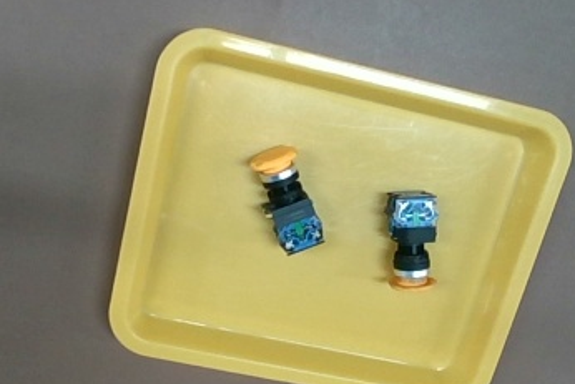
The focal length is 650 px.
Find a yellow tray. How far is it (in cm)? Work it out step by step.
Pixel: (226, 300)
Opposite edges: (134, 181), (528, 277)
Span in the image = sqrt((528 - 134)^2 + (277 - 181)^2) = 406 px
Real span: about 33.1 cm
Distance = focal length * real span / span in the image = 650 * 33.1 / 406 = 53.0 cm
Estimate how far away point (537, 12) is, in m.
0.498
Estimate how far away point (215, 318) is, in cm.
55.5
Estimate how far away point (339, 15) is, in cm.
49.2
